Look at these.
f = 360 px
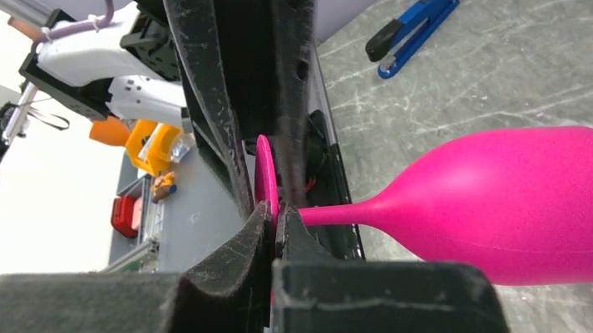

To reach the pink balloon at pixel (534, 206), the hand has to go right.
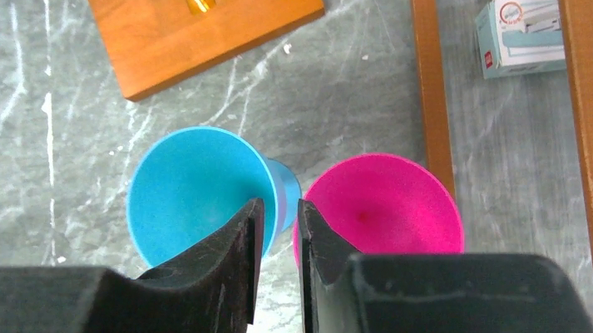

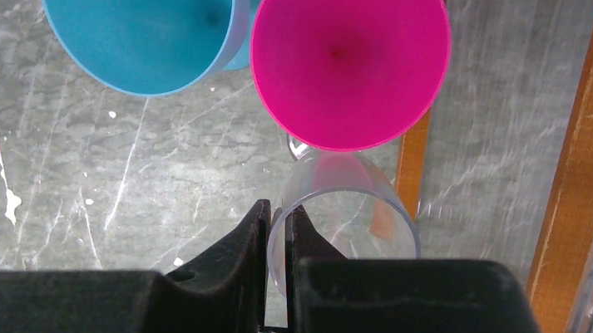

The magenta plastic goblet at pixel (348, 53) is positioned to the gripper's right.
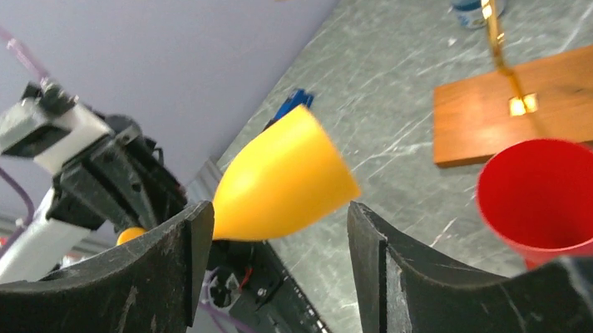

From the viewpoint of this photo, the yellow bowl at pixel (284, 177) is 23.7 cm away.
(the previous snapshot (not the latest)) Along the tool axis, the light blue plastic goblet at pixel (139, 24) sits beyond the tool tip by 9.9 cm.
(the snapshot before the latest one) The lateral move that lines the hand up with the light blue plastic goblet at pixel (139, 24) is 7.8 cm left.
